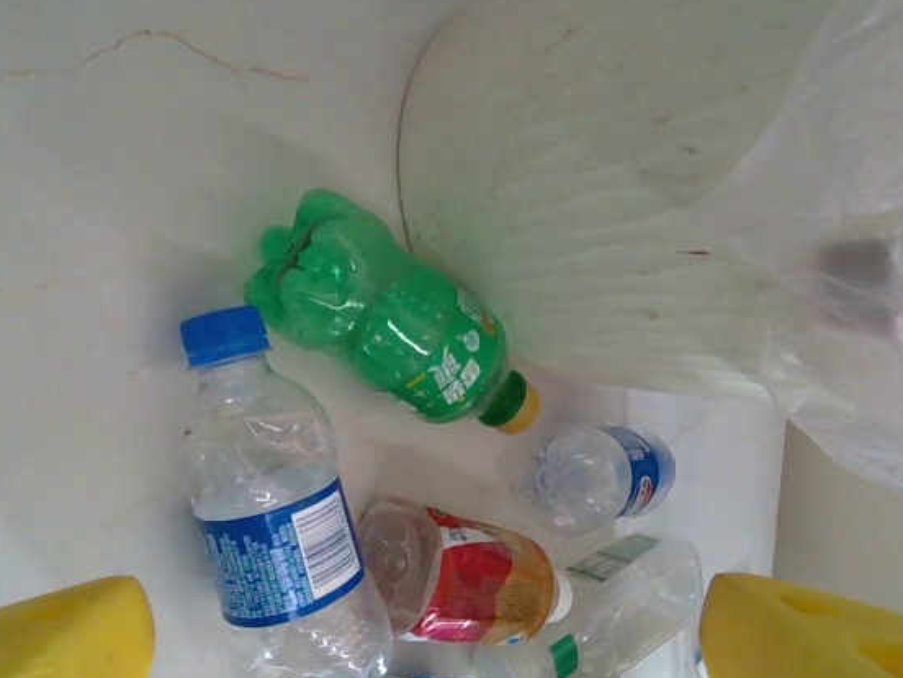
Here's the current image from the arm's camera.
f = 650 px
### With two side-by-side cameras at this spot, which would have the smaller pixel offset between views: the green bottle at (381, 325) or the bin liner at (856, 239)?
The green bottle

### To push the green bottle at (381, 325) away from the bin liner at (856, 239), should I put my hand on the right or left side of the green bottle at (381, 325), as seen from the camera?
Right

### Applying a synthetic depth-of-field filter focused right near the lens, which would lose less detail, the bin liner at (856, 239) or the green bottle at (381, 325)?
The bin liner

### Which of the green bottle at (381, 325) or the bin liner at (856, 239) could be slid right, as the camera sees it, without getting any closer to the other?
The bin liner

